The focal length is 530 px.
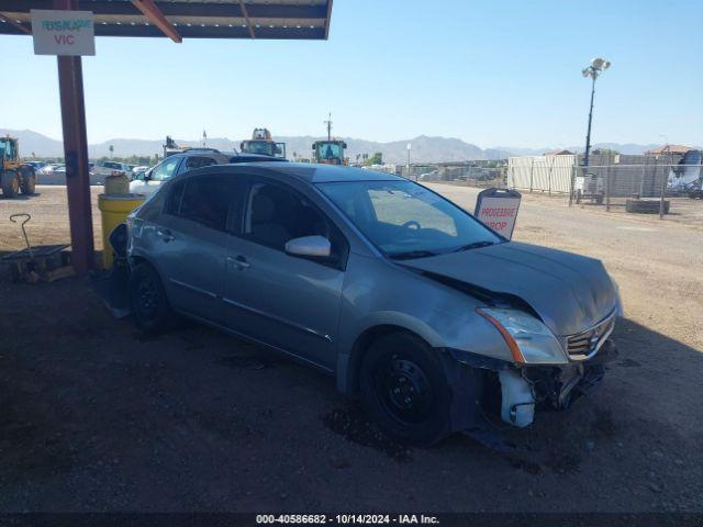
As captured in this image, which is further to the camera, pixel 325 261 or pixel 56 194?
pixel 56 194

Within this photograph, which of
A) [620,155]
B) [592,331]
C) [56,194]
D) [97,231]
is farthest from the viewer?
[620,155]

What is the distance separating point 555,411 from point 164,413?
2.66 metres

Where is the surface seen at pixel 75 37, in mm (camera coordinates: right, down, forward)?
(-3754, -3067, 7203)

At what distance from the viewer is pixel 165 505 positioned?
2.81m

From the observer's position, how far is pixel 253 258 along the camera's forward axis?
4180 millimetres

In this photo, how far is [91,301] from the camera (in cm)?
652

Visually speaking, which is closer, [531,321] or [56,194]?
[531,321]

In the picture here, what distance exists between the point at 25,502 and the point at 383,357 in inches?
83.7

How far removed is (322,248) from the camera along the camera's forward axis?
3.58 meters

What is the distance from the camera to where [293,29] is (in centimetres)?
1126

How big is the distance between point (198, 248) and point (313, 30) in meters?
8.13

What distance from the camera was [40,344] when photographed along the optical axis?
5074 millimetres

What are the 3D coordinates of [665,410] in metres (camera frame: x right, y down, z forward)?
(2.39, 1.12, 4.04)

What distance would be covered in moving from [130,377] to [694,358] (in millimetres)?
5201

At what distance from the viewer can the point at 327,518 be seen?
2738mm

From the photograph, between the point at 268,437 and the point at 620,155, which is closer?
the point at 268,437

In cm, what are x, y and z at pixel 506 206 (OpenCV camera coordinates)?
(189, -69, 643)

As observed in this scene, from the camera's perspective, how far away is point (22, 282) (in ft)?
23.9

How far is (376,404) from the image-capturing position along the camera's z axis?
3510mm

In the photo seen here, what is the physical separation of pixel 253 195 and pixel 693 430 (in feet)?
12.3

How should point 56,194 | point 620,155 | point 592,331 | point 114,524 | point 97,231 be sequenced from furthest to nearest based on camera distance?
point 620,155
point 56,194
point 97,231
point 592,331
point 114,524

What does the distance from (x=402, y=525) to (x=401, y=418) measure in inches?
30.4
